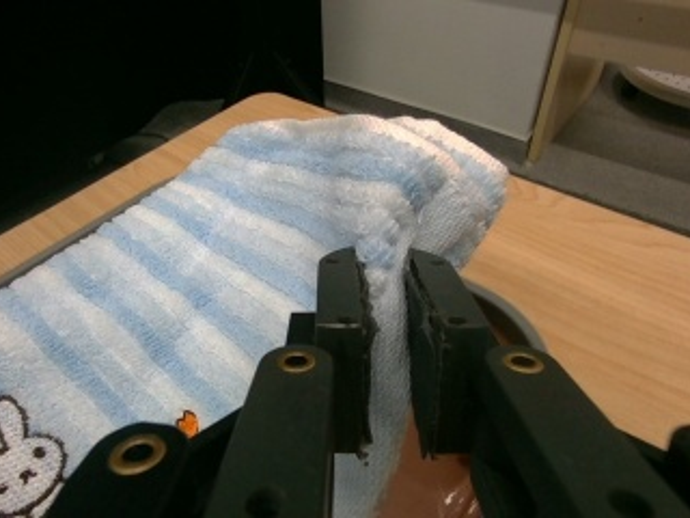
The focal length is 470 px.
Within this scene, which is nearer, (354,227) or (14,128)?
(354,227)

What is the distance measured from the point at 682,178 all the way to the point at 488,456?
4.939ft

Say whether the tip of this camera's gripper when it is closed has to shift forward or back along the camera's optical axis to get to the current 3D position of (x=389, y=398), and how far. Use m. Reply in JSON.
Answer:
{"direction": "back", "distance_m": 0.021}

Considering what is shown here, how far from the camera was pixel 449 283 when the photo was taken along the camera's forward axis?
90mm

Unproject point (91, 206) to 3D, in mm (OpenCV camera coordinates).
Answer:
(-198, -41, 362)

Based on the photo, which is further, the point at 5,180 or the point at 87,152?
the point at 87,152

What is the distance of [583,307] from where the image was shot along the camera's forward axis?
0.27m

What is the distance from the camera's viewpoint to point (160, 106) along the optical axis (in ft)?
4.09

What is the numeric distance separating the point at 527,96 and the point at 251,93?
746 millimetres

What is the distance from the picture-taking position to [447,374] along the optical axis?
75 mm

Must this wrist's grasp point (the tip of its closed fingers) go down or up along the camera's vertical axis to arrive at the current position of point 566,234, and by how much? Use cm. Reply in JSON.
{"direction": "up", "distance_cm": 2.3}

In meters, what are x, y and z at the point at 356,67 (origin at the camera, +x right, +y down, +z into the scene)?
(0.036, -0.583, 1.430)

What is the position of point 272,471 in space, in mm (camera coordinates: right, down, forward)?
(-8, 23, 50)

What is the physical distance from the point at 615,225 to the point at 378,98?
124.9 cm

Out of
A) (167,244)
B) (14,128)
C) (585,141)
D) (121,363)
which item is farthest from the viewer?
(585,141)

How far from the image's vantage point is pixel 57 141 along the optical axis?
3.654 feet

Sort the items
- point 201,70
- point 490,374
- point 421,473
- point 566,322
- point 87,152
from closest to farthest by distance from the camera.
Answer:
point 490,374 < point 421,473 < point 566,322 < point 87,152 < point 201,70

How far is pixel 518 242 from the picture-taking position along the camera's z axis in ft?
1.02

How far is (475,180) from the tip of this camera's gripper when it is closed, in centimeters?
4.9

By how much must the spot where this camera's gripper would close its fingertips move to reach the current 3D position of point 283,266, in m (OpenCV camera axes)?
(-0.025, -0.004, 0.019)

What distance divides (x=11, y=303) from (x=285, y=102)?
1.238ft

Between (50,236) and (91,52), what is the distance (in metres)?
0.95

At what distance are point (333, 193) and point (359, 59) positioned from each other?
54.99 inches

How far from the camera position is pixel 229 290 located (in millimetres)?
131

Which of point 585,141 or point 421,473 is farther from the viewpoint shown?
point 585,141

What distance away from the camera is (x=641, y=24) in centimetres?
102.0

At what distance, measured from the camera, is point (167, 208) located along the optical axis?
0.16 metres
